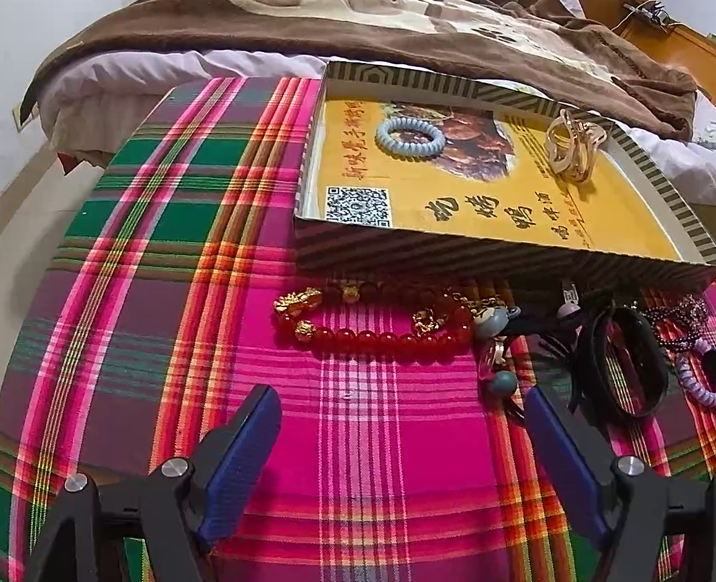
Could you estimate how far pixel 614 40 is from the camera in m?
1.078

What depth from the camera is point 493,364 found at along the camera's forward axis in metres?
0.154

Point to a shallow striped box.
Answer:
(490, 259)

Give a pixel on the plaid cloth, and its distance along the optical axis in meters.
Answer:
(379,503), 0.128 meters

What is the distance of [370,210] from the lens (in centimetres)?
22.5

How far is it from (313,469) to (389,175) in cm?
18.9

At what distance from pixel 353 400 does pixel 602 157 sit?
37.4 cm

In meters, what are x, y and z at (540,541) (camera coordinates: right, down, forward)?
(0.071, 0.104, 0.118)

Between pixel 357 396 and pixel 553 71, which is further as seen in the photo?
pixel 553 71

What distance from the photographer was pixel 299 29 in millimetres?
597

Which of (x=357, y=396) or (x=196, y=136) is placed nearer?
(x=357, y=396)

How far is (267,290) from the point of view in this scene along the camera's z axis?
0.605ft

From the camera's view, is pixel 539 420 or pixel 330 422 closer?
pixel 539 420

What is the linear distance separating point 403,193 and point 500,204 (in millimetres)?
69

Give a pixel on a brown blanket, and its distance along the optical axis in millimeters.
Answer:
(379, 15), 763 millimeters

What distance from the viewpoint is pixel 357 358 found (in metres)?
0.167

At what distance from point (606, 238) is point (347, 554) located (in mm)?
267

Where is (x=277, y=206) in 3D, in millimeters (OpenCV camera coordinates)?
(-50, -51, 224)

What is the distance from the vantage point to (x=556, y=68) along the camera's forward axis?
0.757m

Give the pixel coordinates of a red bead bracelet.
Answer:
(385, 330)

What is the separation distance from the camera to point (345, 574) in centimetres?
10.9

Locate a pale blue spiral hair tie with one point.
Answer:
[409,136]

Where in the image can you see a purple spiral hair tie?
(694, 384)
